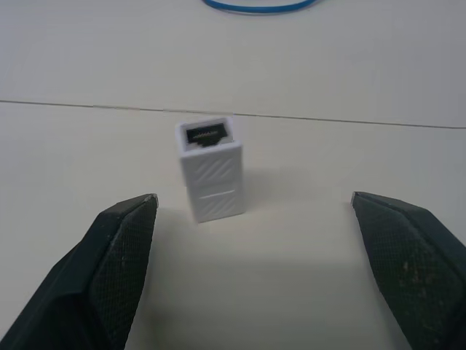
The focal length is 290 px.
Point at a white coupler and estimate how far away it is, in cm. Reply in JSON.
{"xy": [210, 171], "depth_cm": 9.7}
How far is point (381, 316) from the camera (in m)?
0.09
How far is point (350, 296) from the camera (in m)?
0.09
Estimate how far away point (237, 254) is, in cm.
10.4
